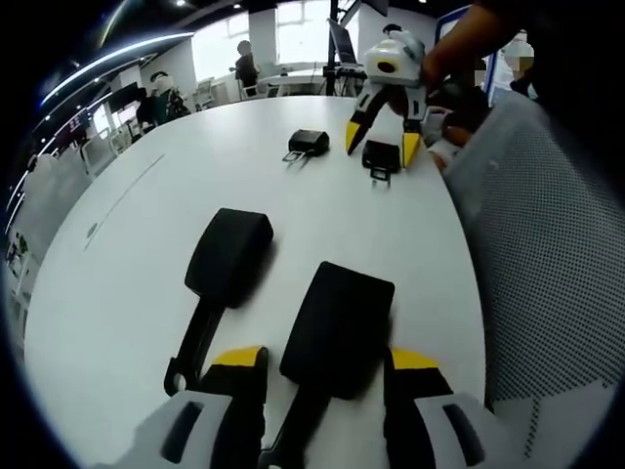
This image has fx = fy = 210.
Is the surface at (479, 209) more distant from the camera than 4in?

Yes.

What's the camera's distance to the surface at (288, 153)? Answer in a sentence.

The depth of the surface at (288, 153) is 26.6cm.

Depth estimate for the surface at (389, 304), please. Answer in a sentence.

Along the camera's viewing axis, the surface at (389, 304) is 11.3cm out.

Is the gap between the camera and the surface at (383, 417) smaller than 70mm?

No.

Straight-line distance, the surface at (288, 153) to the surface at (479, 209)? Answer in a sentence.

From the surface at (288, 153) to the surface at (479, 209) it is 26.1cm.

